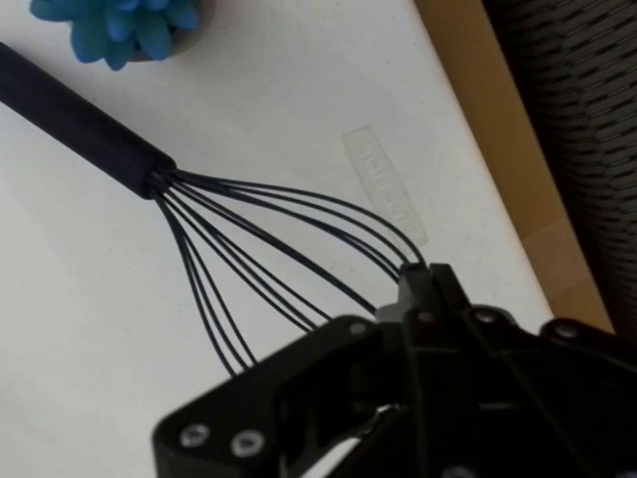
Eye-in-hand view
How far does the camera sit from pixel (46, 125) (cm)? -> 24.1 cm.
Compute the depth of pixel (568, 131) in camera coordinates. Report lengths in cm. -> 29.5 cm.
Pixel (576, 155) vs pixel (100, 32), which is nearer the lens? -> Pixel (100, 32).
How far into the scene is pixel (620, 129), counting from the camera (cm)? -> 27.9 cm.
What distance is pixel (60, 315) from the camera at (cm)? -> 30.5 cm.
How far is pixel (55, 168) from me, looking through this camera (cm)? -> 27.5 cm.
